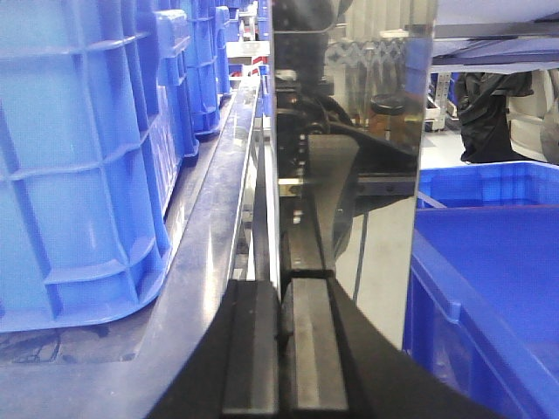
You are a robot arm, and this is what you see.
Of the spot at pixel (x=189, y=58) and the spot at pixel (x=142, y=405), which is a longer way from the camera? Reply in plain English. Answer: Of the spot at pixel (x=189, y=58) and the spot at pixel (x=142, y=405), the one with the larger depth is the spot at pixel (x=189, y=58).
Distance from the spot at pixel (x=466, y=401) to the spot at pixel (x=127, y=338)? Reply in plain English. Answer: In the real scene, the spot at pixel (x=127, y=338) and the spot at pixel (x=466, y=401) are separated by 8 inches, point to point.
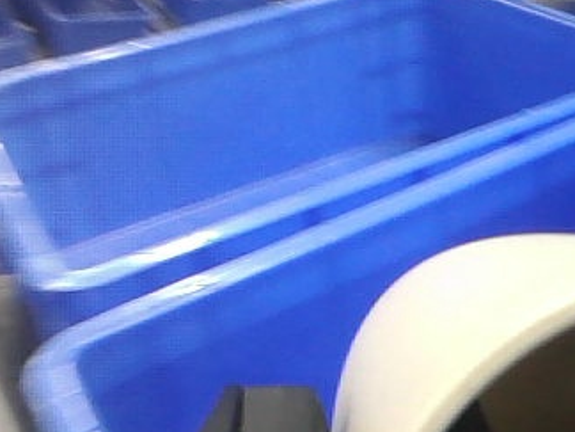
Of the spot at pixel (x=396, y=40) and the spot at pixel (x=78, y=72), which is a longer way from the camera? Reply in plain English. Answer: Of the spot at pixel (x=396, y=40) and the spot at pixel (x=78, y=72), the one with the larger depth is the spot at pixel (x=396, y=40).
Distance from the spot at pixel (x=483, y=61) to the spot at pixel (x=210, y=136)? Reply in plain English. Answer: In the real scene, the spot at pixel (x=210, y=136) and the spot at pixel (x=483, y=61) are separated by 10 inches, point to point.
